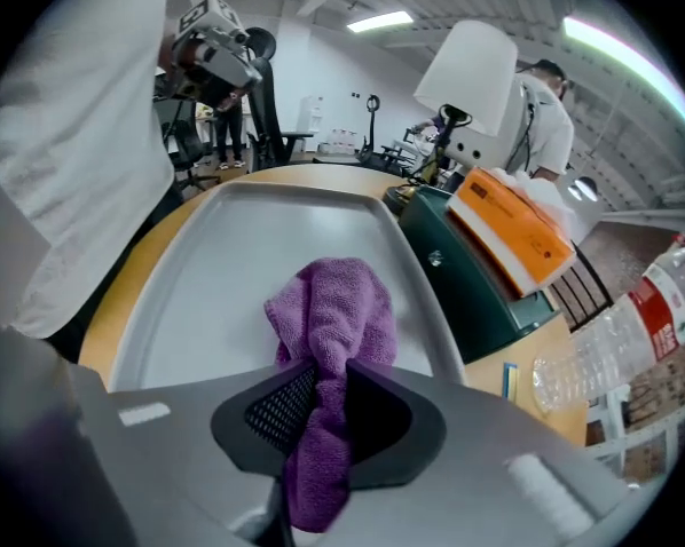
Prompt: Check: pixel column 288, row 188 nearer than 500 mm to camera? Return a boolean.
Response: True

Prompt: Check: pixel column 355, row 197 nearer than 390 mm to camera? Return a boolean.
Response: True

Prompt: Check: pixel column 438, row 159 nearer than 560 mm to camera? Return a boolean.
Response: True

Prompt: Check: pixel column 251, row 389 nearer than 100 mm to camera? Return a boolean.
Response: True

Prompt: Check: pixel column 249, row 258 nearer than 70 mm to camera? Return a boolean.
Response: False

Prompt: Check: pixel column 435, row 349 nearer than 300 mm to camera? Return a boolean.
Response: True

